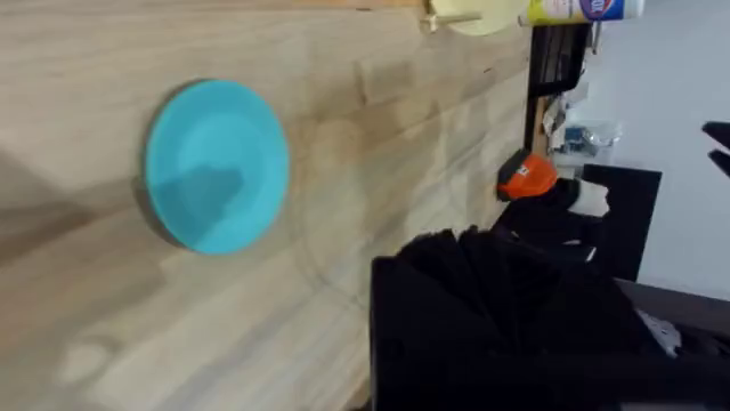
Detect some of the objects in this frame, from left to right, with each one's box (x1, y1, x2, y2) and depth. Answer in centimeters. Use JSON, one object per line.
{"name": "turquoise plate", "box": [145, 80, 289, 255], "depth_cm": 27.8}
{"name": "black plastic tray", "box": [529, 24, 592, 98], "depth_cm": 135.7}
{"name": "clear plastic bag", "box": [558, 122, 623, 158], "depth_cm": 241.8}
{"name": "black panel", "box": [583, 166, 662, 281], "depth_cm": 222.7}

